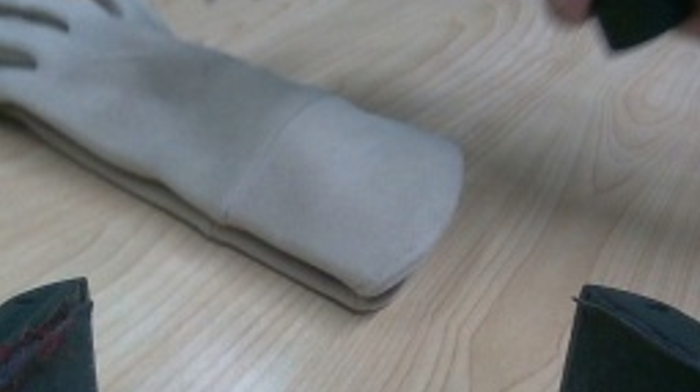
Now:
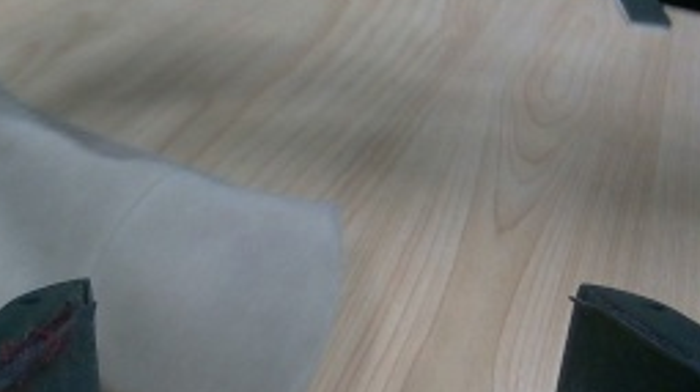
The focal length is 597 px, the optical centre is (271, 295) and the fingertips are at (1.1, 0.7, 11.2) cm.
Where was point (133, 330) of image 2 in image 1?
[295, 194]
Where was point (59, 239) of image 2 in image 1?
[238, 131]
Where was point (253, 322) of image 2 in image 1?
[389, 197]
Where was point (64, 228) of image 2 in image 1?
[242, 124]
